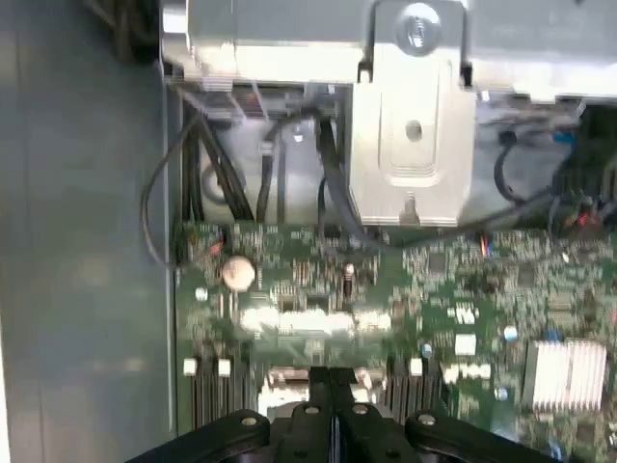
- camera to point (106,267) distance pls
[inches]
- Depth: 6.3 in.
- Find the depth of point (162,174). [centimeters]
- Looks like 21.9 cm.
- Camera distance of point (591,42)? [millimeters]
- The depth is 147 mm.
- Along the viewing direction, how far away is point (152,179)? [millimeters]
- Depth: 195 mm.
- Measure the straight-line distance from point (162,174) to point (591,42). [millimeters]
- Approximately 210 mm.
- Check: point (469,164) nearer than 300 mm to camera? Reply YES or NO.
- YES
